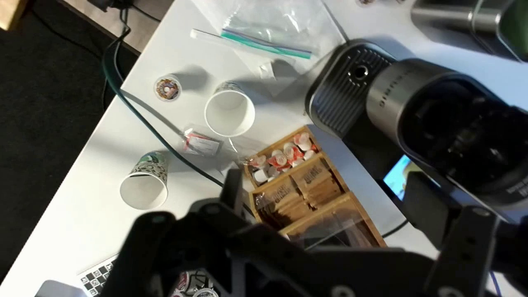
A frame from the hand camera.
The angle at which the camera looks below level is 61 deg.
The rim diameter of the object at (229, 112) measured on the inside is 8 centimetres.
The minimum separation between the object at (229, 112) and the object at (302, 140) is 14 centimetres.
